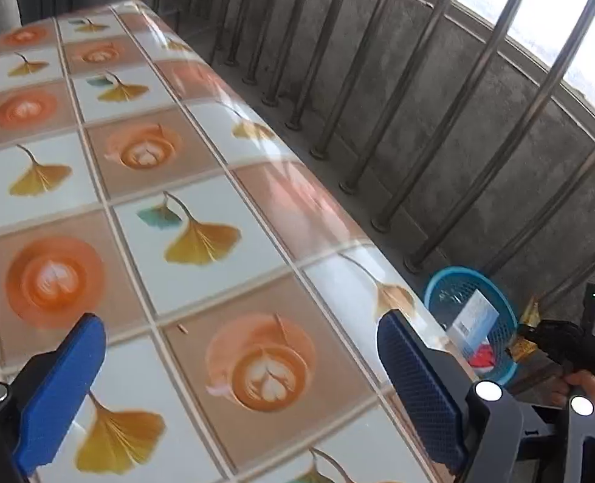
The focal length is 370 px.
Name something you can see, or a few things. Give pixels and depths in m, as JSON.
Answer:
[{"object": "leaf-and-coffee-cup patterned cloth", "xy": [47, 220], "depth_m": 0.209}, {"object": "metal railing", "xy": [473, 84], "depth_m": 0.679}]

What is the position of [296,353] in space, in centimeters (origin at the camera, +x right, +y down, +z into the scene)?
(0.1, 6.5, 21.3)

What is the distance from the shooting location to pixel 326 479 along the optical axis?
0.566 feet

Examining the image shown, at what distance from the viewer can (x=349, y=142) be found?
111.5 cm

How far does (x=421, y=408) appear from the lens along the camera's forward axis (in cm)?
8.4

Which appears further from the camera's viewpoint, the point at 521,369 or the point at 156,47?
the point at 521,369

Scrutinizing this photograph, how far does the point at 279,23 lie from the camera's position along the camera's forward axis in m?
1.11

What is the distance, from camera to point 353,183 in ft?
3.51

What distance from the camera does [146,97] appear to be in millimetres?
318

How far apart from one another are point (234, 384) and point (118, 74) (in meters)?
0.33

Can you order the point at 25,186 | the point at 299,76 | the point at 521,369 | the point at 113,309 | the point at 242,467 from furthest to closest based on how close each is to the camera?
1. the point at 299,76
2. the point at 521,369
3. the point at 25,186
4. the point at 113,309
5. the point at 242,467

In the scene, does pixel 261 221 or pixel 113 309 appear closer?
pixel 113 309

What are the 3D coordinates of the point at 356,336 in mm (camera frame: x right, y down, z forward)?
(38, 60, 229)

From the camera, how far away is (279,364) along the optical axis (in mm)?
206

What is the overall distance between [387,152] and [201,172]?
0.90 meters

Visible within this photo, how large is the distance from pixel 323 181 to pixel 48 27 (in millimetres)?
832

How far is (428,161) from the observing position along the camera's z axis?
0.84m

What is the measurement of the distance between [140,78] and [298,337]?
0.30 metres
